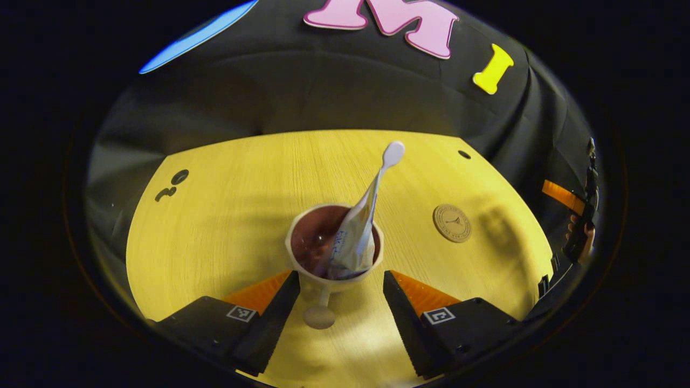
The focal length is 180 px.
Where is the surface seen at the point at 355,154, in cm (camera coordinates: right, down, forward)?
(2.5, -11.1, 37.1)

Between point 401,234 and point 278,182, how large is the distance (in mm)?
226

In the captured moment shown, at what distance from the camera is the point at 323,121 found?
1.254 feet

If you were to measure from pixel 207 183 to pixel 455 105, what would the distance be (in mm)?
694

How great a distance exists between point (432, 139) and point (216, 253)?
2.176ft

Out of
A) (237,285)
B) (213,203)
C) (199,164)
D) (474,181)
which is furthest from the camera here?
(474,181)

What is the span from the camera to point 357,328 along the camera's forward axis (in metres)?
0.147

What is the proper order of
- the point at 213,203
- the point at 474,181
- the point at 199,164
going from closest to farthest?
1. the point at 213,203
2. the point at 199,164
3. the point at 474,181

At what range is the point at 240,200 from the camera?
0.249 meters

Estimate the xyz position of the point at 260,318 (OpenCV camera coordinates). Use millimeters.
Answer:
(-44, 71, 62)

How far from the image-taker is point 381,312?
0.163 metres

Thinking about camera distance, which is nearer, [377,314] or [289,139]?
[377,314]

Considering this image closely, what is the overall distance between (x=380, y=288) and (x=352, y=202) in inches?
6.07

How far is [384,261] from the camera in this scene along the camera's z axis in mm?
213

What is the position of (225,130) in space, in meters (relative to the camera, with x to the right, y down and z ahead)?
(-0.283, -0.185, 0.308)

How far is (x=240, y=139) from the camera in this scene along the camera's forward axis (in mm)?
373

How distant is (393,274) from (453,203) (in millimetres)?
266

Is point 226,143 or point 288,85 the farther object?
point 226,143

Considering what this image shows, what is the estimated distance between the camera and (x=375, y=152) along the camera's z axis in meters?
0.388

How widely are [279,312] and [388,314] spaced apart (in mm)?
146

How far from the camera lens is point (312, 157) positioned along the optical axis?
349 mm

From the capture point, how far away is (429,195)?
0.313m
